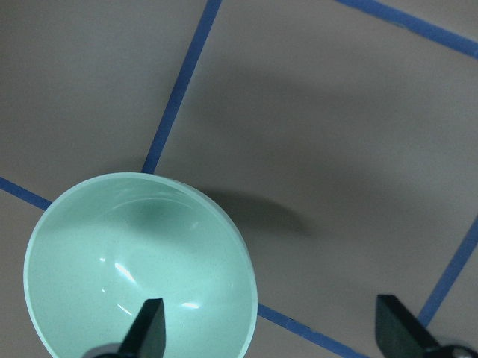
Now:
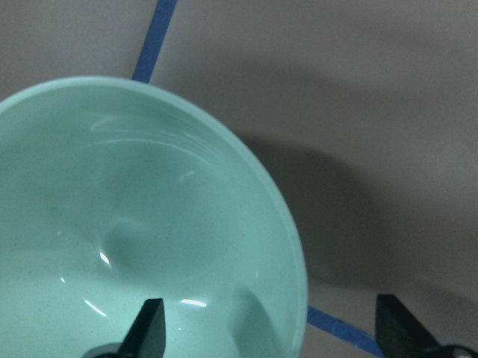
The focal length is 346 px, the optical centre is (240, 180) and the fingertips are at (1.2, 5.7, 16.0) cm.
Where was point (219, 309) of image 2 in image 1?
[208, 310]
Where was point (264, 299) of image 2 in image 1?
[238, 304]
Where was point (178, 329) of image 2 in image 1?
[179, 323]
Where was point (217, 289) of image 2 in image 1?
[206, 296]
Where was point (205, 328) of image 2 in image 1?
[197, 323]
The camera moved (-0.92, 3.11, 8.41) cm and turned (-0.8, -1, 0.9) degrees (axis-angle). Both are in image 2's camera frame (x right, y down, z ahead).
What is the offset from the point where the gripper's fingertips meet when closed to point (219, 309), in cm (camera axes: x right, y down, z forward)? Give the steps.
In image 1: (208, 310)
Lens distortion: small
Corrected for the turn = (208, 310) rotated by (0.8, 1, -0.9) degrees = (216, 305)
Disparity in y = 305 - 309 = -4 px, too small to triangulate
Depth ≈ 18.0 cm
Right of the camera = (x - centre x) · depth / focal length = (219 - 240) · 18.0 / 346 = -1.1 cm
Down from the camera = (y - centre y) · depth / focal length = (309 - 180) · 18.0 / 346 = 6.7 cm
From the fingertips = (right, down, depth) - fingertips = (-1.1, 6.7, 18.0) - (1.2, 5.7, 16.0) = (-2.3, 1.0, 2.0) cm
Is that point where the fingertips would close? no
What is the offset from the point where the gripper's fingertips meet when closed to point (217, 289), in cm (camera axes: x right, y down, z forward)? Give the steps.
In image 1: (206, 296)
Lens distortion: small
Corrected for the turn = (206, 296) rotated by (0.8, 1, -0.9) degrees = (214, 291)
Disparity in x = 214 - 217 = -3 px, too small to triangulate
Depth ≈ 18.2 cm
Right of the camera = (x - centre x) · depth / focal length = (217 - 240) · 18.2 / 346 = -1.2 cm
Down from the camera = (y - centre y) · depth / focal length = (289 - 180) · 18.2 / 346 = 5.7 cm
From the fingertips = (right, down, depth) - fingertips = (-1.2, 5.7, 18.2) - (1.2, 5.7, 16.0) = (-2.4, 0.0, 2.2) cm
Is that point where the fingertips would close? no
